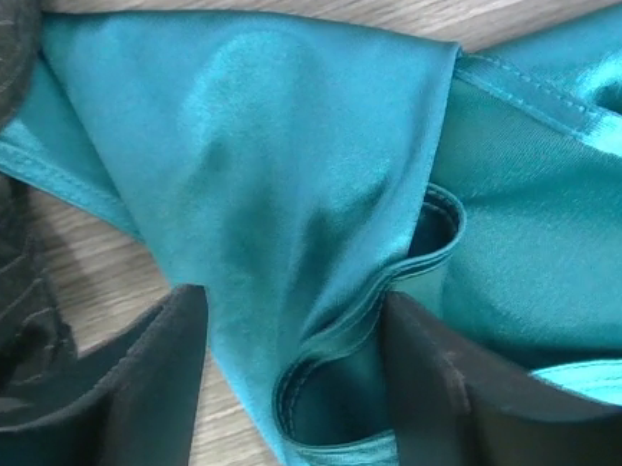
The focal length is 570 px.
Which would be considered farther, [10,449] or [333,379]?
[333,379]

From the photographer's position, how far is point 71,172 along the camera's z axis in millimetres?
165

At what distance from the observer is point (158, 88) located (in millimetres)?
158

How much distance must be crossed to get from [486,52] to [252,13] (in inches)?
2.75

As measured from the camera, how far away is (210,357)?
0.617 feet

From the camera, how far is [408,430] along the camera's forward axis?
110 mm

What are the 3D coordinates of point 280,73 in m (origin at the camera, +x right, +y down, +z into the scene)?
(-0.008, -0.043, 0.153)

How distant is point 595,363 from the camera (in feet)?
0.51

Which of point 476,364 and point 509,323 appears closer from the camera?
point 476,364

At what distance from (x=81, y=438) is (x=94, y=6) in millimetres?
149

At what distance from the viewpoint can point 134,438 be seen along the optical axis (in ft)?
0.27

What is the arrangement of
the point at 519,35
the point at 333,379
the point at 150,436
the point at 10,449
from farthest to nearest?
1. the point at 519,35
2. the point at 333,379
3. the point at 150,436
4. the point at 10,449

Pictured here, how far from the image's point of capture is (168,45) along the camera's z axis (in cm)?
15.9

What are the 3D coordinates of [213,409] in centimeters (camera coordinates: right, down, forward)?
(-3.3, 6.0, 19.1)

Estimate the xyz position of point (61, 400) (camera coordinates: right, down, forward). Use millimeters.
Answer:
(-34, 23, 75)

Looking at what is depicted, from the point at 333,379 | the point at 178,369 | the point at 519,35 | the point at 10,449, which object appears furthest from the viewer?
the point at 519,35

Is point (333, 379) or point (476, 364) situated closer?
point (476, 364)

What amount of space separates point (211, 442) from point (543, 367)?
110 mm

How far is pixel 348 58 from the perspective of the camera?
149mm

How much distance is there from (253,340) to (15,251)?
3.03 inches

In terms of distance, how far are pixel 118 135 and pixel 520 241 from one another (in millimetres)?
117

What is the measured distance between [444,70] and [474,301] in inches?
2.49

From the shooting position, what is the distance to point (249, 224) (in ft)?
0.52
